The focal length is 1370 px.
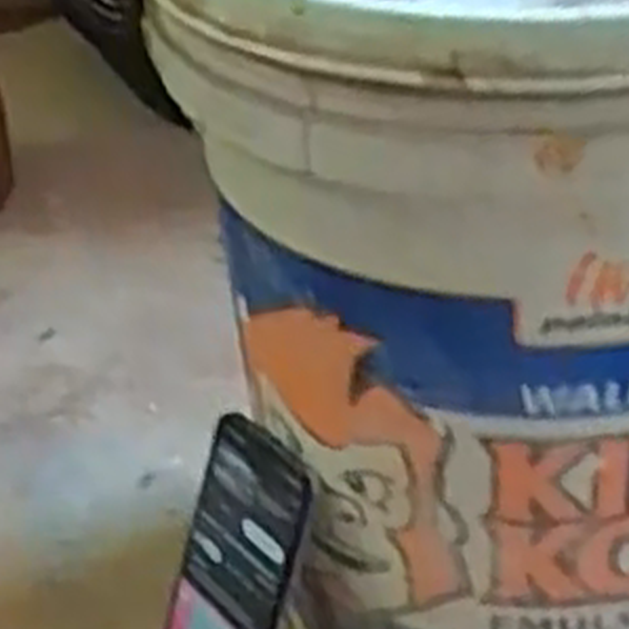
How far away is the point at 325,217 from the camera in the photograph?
1.674 feet

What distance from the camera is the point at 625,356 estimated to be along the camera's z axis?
513 millimetres

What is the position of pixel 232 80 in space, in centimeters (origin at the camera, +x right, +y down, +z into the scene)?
(-3.1, -8.7, 51.2)

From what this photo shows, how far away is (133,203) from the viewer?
1161 millimetres

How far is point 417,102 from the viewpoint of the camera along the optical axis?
0.454m

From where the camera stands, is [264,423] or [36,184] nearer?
[264,423]

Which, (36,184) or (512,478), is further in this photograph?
(36,184)

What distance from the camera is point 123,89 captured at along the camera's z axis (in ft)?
4.100

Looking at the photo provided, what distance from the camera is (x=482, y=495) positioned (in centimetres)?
55.6

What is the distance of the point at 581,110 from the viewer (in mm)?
447

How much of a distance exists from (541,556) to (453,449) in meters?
0.068

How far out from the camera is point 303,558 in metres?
0.617

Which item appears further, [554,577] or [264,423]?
[264,423]

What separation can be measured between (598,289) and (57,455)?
0.460 meters

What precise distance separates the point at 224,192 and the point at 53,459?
1.183ft

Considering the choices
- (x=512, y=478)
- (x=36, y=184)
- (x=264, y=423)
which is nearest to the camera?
(x=512, y=478)

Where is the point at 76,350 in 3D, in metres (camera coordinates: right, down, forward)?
(-0.167, 0.025, 0.963)

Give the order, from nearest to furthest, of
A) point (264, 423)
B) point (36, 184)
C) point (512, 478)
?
1. point (512, 478)
2. point (264, 423)
3. point (36, 184)

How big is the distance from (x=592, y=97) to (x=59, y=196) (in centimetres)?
80.4

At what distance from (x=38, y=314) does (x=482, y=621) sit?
50.5 centimetres

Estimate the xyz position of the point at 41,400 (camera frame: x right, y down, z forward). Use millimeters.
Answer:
(-180, 57, 903)

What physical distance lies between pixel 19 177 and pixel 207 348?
0.316 metres

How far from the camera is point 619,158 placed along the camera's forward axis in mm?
457
